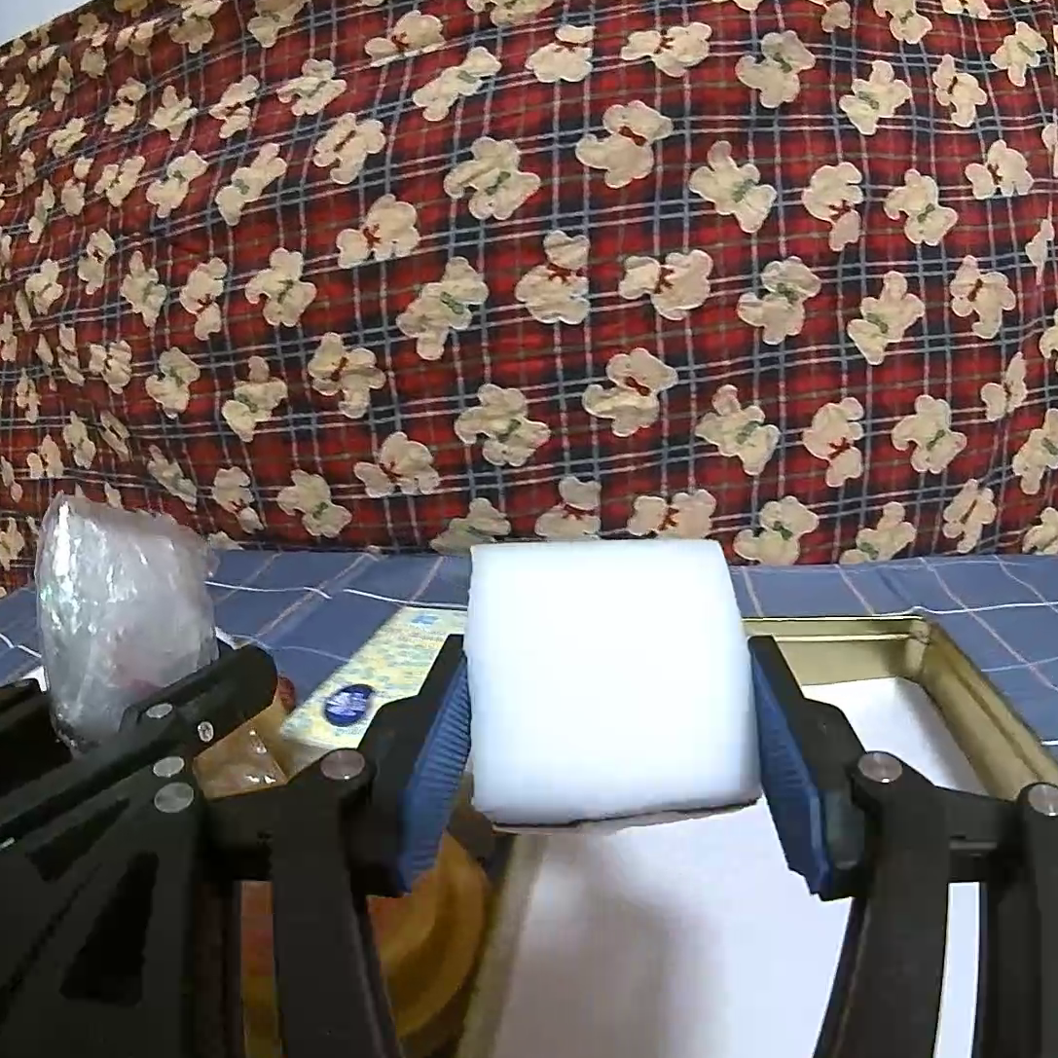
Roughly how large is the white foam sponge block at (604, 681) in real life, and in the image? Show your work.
True size ≈ 5.2 cm
Endpoints: (470, 688), (749, 674)
Size in pixels = √((749 - 470)² + (688 - 674)²) = 279 px
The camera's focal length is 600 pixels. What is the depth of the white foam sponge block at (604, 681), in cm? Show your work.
Distance from the camera = focal length · true size / size in pixels = 600 · 5.2 / 279 = 11.2 cm
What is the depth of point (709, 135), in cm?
41.9
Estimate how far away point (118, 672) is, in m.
0.100
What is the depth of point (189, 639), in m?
0.120
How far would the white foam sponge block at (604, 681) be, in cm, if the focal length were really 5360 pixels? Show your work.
Distance from the camera = focal length · true size / size in pixels = 5360 · 5.2 / 279 = 99.9 cm
